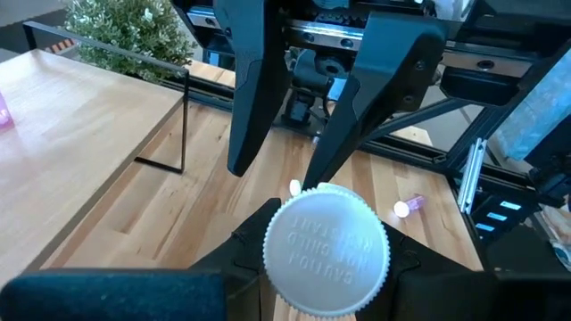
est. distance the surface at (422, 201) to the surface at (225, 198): 0.37 m
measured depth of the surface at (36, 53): 0.36 m
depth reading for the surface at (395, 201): 0.55 m
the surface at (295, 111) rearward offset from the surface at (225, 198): 0.15 m
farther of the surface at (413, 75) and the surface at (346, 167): the surface at (346, 167)
